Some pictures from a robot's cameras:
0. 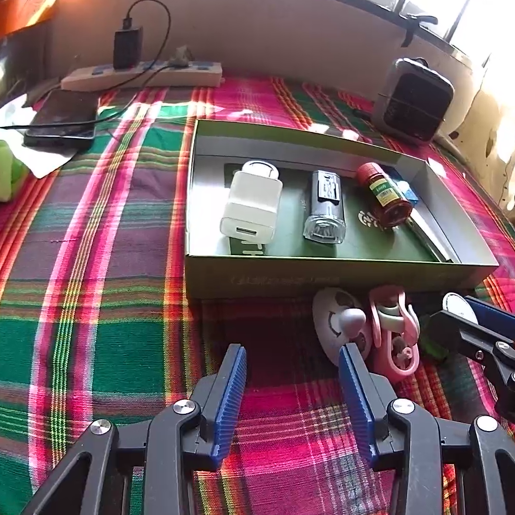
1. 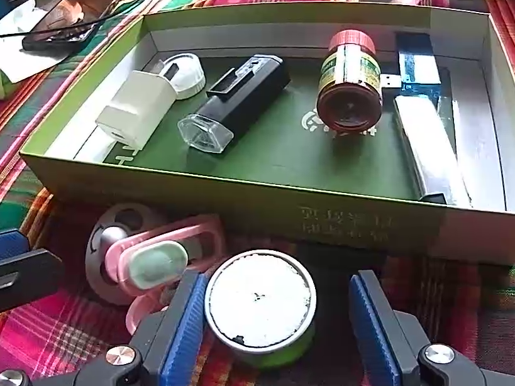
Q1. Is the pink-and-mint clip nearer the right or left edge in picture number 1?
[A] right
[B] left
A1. B

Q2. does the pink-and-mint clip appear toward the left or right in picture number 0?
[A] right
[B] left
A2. A

